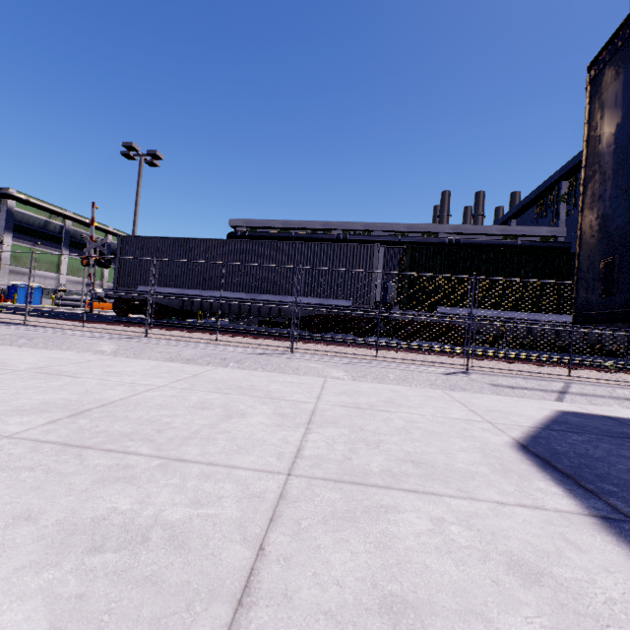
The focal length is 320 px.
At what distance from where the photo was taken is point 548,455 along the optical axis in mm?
1858

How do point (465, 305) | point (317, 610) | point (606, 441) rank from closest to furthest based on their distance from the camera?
1. point (317, 610)
2. point (606, 441)
3. point (465, 305)

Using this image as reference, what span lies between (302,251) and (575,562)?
13.1 meters

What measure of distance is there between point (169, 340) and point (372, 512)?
8.75 m

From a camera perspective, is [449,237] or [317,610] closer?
[317,610]

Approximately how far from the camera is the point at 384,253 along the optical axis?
73.6 feet

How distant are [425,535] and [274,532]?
49cm

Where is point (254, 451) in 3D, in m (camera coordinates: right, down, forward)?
(-0.30, 0.68, 1.57)

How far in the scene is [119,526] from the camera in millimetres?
953

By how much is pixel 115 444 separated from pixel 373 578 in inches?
51.4

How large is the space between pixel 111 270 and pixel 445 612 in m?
69.7

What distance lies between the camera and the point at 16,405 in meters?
1.95

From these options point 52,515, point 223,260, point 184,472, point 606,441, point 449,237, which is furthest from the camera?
point 449,237

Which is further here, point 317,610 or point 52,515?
point 52,515

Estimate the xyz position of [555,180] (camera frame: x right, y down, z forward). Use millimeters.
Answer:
(21191, -11830, 27734)

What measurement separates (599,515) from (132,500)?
69.5 inches

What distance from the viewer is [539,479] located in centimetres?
152

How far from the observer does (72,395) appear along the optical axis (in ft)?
7.40

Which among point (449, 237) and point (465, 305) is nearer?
point (465, 305)

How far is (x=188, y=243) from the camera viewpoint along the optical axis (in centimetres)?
1459

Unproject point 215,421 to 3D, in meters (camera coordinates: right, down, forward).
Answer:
(-0.62, 0.66, 1.95)

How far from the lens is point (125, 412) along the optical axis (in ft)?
6.48

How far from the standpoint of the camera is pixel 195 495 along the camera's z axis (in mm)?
1145
